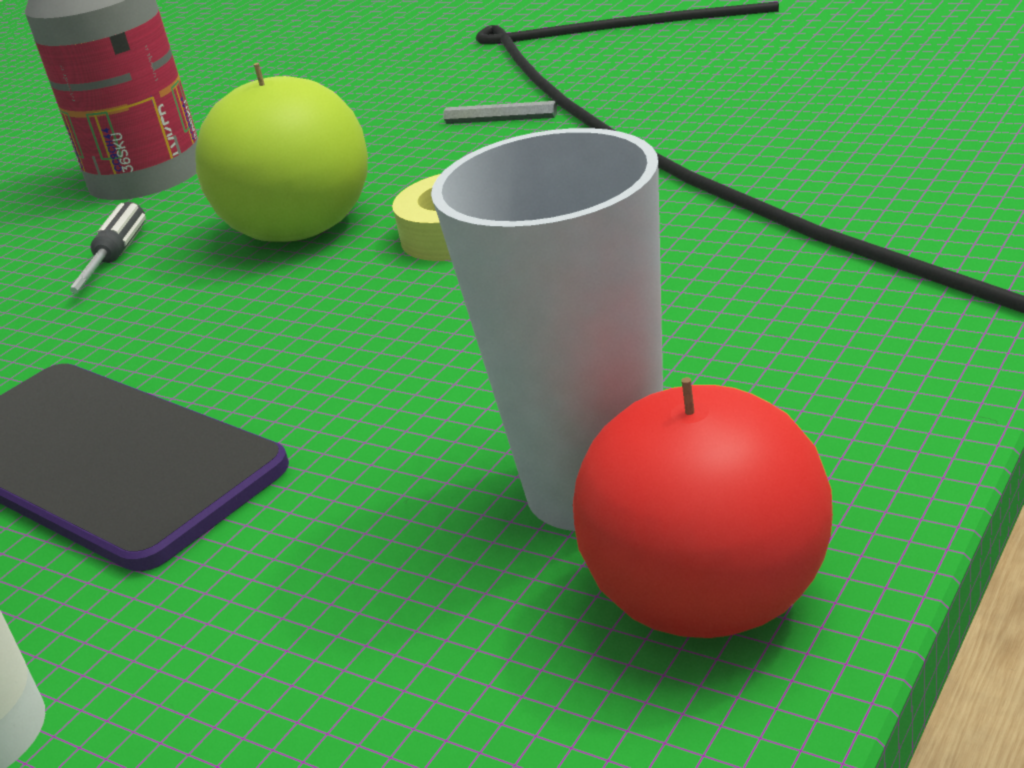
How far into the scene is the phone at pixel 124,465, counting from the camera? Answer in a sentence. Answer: As far as I can tell, the phone at pixel 124,465 is 0.491 meters from the camera.
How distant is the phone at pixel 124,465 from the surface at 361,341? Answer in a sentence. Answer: The surface at 361,341 and the phone at pixel 124,465 are 0.113 meters apart.
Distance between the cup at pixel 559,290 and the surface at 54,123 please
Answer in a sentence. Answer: The actual distance between the cup at pixel 559,290 and the surface at 54,123 is close to 0.597 meters.
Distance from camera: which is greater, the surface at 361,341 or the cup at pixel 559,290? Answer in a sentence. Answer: When the surface at 361,341 and the cup at pixel 559,290 are compared by camera distance, the farther is the surface at 361,341.
